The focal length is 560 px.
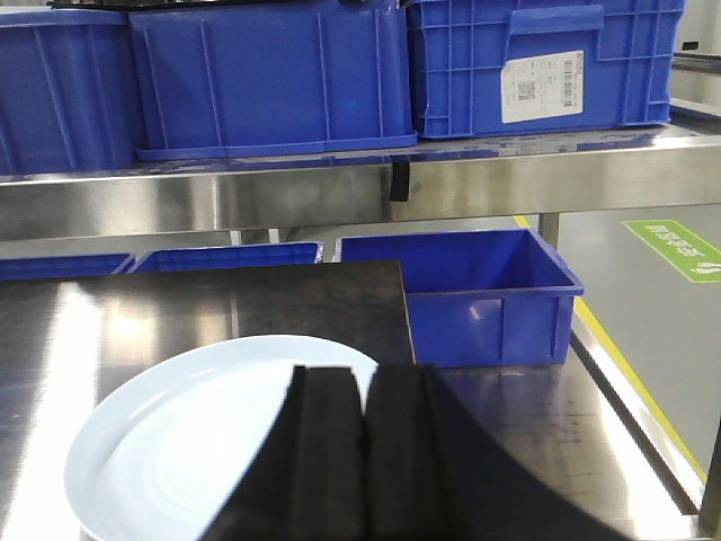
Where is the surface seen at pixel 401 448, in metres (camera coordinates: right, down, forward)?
(0.007, 0.031, 0.089)

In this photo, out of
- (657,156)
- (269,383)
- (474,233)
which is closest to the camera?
(269,383)

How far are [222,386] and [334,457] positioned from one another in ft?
1.001

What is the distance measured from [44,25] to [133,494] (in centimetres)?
46.9

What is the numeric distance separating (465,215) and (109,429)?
36.4cm

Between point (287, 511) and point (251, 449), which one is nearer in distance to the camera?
point (287, 511)

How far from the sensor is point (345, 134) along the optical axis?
2.247 ft

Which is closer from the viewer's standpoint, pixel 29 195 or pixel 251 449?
pixel 251 449

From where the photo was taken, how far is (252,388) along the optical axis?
1.220 ft

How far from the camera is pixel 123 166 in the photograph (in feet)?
2.155

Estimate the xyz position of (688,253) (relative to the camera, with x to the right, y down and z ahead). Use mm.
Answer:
(1216, 1, 2070)

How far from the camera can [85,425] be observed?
309 millimetres

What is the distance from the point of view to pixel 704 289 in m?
1.856

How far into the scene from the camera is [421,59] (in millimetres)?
668

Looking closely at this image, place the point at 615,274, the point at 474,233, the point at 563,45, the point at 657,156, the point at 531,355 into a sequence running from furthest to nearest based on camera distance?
the point at 615,274 → the point at 474,233 → the point at 531,355 → the point at 563,45 → the point at 657,156

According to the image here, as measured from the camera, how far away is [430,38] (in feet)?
2.160

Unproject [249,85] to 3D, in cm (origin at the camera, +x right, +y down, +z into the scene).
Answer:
(-13.2, -20.3, 67.7)

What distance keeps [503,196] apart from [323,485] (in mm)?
490

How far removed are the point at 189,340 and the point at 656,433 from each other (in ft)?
2.575

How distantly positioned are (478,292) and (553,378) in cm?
23.3

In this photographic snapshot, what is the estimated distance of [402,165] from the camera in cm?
49.3

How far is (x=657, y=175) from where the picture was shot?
1.733 feet

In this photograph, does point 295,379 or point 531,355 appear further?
point 531,355
